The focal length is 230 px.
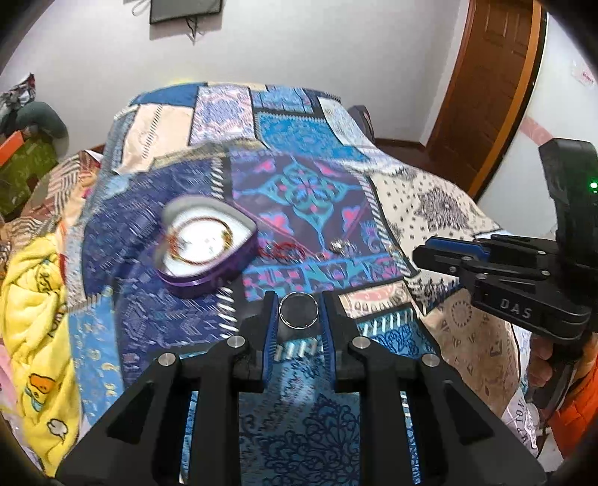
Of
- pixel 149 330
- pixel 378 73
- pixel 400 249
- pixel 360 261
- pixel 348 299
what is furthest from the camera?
pixel 378 73

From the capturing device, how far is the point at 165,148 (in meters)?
0.432

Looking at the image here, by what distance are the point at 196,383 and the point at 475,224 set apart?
39.4cm

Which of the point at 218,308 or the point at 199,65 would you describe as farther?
the point at 199,65

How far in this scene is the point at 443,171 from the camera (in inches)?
67.48

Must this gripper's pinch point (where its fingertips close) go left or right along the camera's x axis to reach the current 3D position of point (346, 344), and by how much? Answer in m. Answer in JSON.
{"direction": "right", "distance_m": 0.017}

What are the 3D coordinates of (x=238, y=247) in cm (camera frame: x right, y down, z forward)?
(-5.2, 0.5, 19.0)

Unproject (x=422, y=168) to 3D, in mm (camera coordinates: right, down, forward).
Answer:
(1093, -652, 1772)

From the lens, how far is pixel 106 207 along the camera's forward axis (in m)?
0.219

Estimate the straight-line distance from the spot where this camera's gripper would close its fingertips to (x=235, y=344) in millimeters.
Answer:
60

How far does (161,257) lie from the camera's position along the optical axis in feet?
0.577

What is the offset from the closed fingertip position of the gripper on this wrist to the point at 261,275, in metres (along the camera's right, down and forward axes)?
(-0.036, -0.003, 0.081)

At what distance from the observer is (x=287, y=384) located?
14.5 centimetres

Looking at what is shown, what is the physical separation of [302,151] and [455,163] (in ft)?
5.798

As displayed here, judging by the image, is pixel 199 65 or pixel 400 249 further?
pixel 199 65

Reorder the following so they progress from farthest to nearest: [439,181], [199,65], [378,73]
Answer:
[378,73] > [199,65] > [439,181]

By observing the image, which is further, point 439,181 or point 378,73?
point 378,73

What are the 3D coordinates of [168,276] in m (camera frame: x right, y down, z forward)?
(-0.104, 0.028, 0.159)

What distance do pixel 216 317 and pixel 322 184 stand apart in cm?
20.9

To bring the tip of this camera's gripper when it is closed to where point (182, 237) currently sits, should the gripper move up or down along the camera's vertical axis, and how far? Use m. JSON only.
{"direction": "up", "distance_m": 0.038}

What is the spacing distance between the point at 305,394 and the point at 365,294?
0.382 feet

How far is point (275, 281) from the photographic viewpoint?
20.9 cm

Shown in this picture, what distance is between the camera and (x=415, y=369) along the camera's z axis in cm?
6.2

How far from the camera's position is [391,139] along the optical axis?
184.6cm

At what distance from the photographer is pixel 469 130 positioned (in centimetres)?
132.1

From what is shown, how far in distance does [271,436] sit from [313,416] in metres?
0.033

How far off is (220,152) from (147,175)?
0.118 meters
